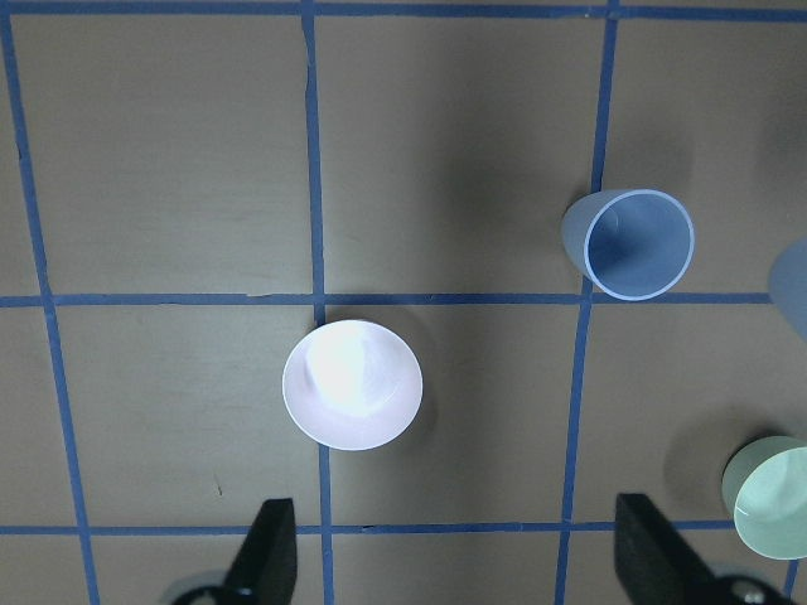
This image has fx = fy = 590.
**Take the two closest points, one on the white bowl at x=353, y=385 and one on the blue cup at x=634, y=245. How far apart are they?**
15 cm

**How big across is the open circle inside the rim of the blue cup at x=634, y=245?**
7 cm

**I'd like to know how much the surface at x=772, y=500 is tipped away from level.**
30 degrees

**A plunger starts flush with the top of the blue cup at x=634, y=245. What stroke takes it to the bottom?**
9 cm

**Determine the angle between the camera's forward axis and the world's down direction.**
17 degrees

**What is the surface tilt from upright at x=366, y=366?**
87 degrees

